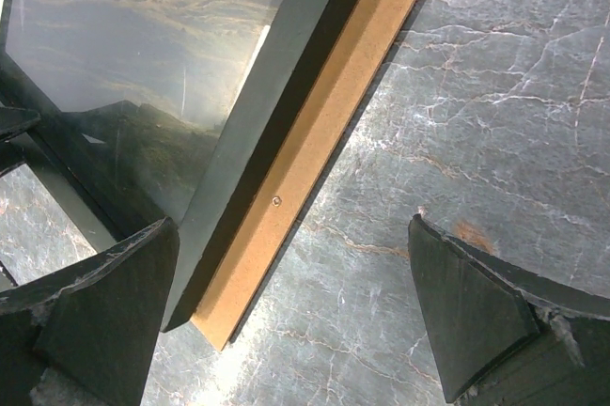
Do we move right or left to line up with the board at pixel [322, 143]?
right
How far does the camera sit from the board at pixel [322, 143]? [m] Just the number.
0.189
